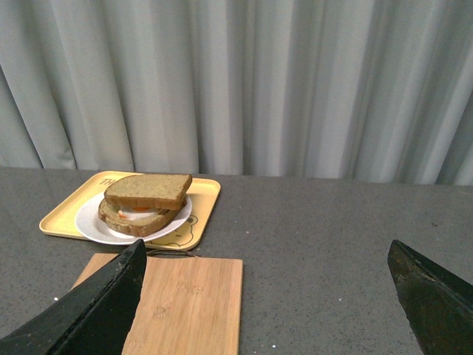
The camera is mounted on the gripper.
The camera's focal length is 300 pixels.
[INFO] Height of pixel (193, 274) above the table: 1.6 cm
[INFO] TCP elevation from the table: 27.8 cm
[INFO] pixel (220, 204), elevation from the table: 0.0 cm
